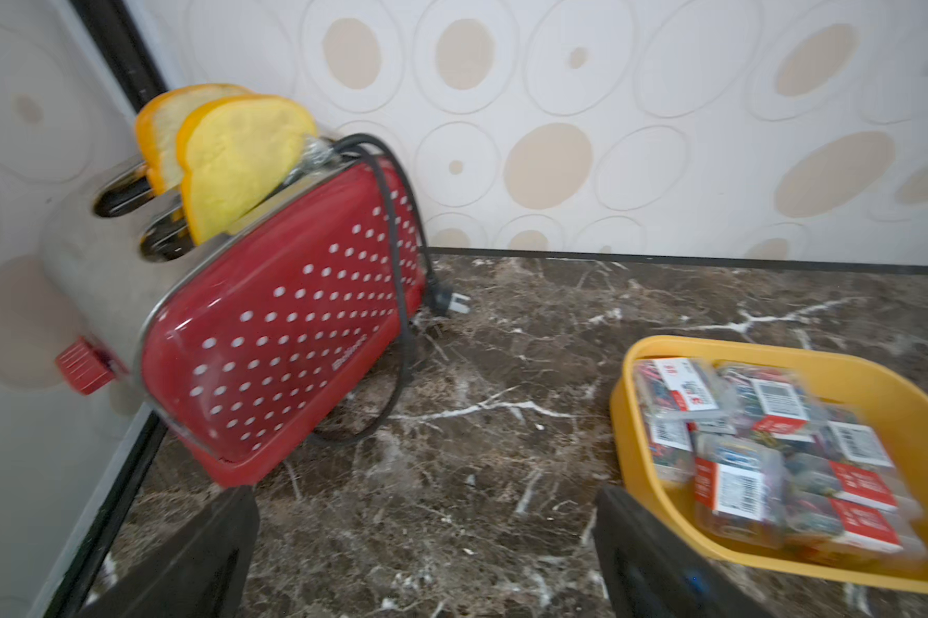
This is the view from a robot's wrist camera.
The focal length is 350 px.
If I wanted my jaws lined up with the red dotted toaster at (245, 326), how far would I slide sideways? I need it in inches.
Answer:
left 4.3
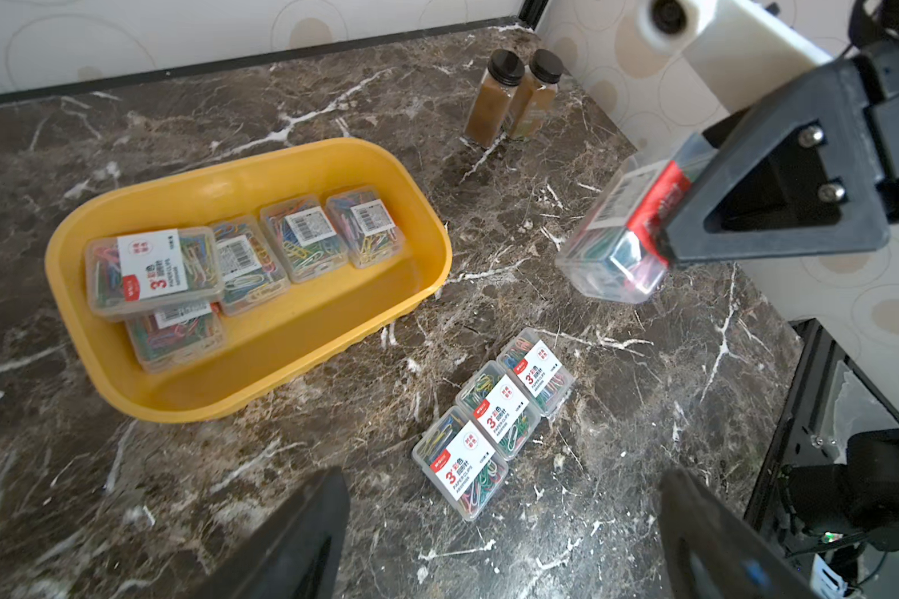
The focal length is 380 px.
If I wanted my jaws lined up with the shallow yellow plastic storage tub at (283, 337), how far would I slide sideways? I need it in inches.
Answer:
left 7.1
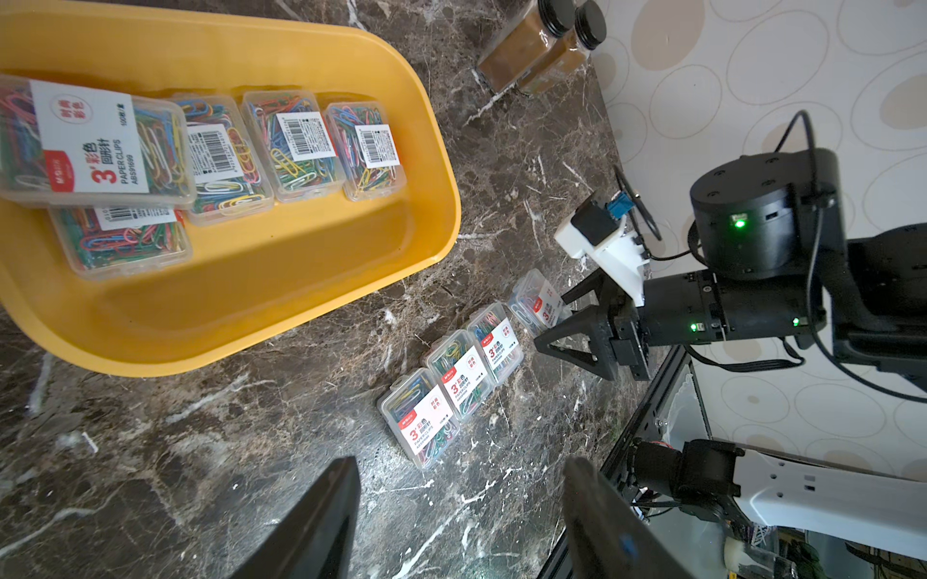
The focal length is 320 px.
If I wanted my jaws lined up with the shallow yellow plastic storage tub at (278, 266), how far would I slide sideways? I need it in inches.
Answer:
left 5.3
